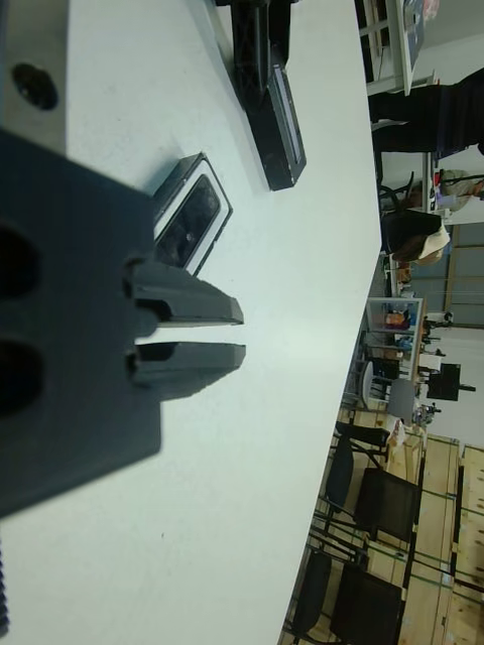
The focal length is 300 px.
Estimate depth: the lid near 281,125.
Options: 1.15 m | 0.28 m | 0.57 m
0.28 m
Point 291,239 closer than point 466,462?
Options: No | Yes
Yes
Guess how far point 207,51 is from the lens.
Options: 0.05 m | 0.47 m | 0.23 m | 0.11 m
0.23 m
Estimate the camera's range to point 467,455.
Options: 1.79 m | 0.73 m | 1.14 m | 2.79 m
2.79 m
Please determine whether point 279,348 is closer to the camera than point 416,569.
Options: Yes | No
Yes
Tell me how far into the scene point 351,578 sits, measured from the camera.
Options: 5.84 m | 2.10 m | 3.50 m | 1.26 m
2.10 m
